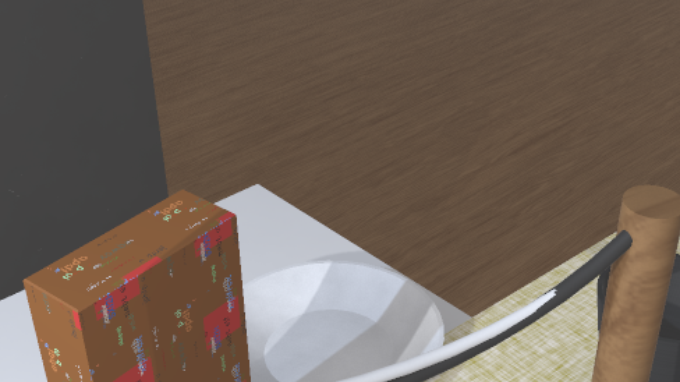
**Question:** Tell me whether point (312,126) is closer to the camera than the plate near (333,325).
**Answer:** No.

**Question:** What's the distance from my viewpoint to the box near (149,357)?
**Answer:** About 457 mm.

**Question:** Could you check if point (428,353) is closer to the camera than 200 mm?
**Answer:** No.

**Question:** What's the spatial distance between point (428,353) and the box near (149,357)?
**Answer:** About 160 mm.

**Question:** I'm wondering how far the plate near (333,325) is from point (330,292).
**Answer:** About 29 mm.

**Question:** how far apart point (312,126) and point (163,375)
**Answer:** About 2302 mm.

